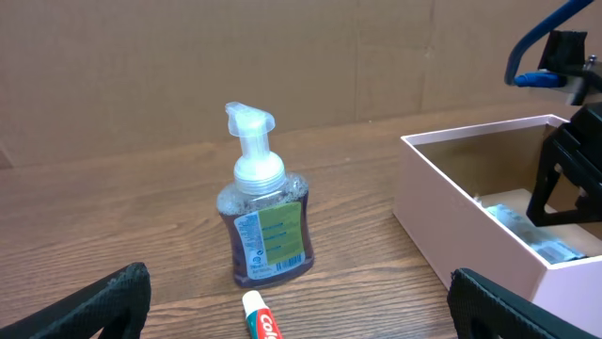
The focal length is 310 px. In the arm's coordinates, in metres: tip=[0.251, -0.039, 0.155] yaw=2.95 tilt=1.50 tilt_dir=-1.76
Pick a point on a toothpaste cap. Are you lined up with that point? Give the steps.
Toothpaste cap: at (254, 304)
Spot straight below the gripper: below the picture
Offset right in the picture ≈ -0.048 m
Offset up in the picture ≈ 0.103 m
Picture right, in the arm's axes = (cos(yaw), sin(yaw)) = (cos(2.95), sin(2.95)) = (-0.982, 0.190)
Picture up, in the arm's axes = (-sin(yaw), cos(yaw)) = (-0.190, -0.982)
Move = offset right × picture right + offset up × picture up = -0.048 × (-0.982, 0.190) + 0.103 × (-0.190, -0.982) = (0.028, -0.110) m
Target = tip + move = (0.251, -0.039) + (0.028, -0.110) = (0.279, -0.149) m
Distance to move = √(0.028² + (-0.110)²) = 0.114 m
Lined up (within 0.02 m)? 0.114 ≥ 0.02, so no
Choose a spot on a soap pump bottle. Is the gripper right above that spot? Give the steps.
Soap pump bottle: at (261, 201)
Spot straight below the gripper: below the picture
Offset right in the picture ≈ -0.036 m
Offset up in the picture ≈ 0.141 m
Picture right, in the arm's axes = (cos(yaw), sin(yaw)) = (cos(2.95), sin(2.95)) = (-0.982, 0.190)
Picture up, in the arm's axes = (-sin(yaw), cos(yaw)) = (-0.190, -0.982)
Move = offset right × picture right + offset up × picture up = -0.036 × (-0.982, 0.190) + 0.141 × (-0.190, -0.982) = (0.009, -0.145) m
Target = tip + move = (0.251, -0.039) + (0.009, -0.145) = (0.260, -0.184) m
Distance to move = √(0.009² + (-0.145)²) = 0.145 m
Lined up (within 0.02 m)? 0.145 ≥ 0.02, so no
